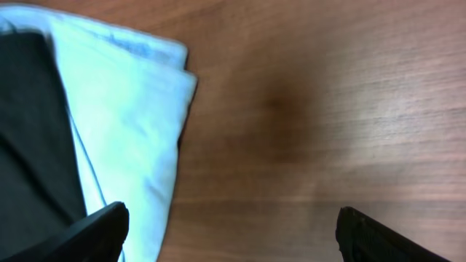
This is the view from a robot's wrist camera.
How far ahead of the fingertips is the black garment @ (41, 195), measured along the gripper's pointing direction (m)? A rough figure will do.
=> Roughly 0.07 m
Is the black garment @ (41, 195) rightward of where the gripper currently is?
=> No
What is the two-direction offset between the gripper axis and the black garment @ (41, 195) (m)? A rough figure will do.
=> Left by 0.15 m and down by 0.06 m
